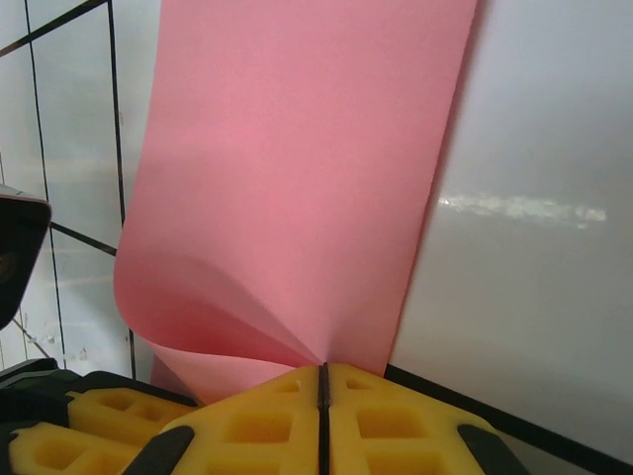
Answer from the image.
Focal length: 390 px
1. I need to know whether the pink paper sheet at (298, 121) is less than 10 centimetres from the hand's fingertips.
yes
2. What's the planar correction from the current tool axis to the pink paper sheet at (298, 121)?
0.6 centimetres left and 5.7 centimetres up
